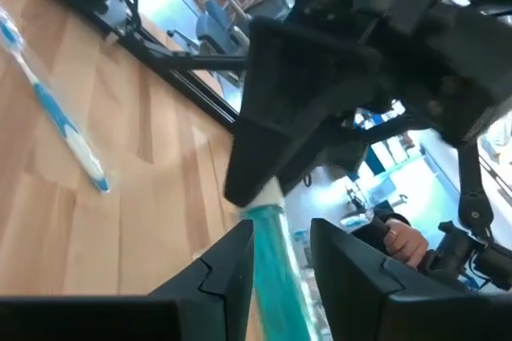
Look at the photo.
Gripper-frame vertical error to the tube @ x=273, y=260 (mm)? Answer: Moving 18 mm down aligns it.
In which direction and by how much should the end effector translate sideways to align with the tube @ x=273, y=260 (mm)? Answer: Just about 4 mm left.
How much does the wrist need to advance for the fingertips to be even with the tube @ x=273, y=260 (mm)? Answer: Roughly 5 mm.
